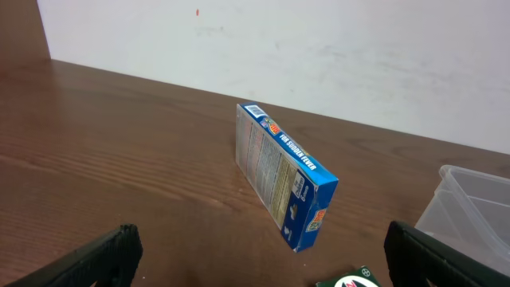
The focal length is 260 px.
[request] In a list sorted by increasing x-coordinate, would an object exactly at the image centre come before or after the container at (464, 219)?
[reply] Before
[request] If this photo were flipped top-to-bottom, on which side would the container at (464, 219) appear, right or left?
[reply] Right
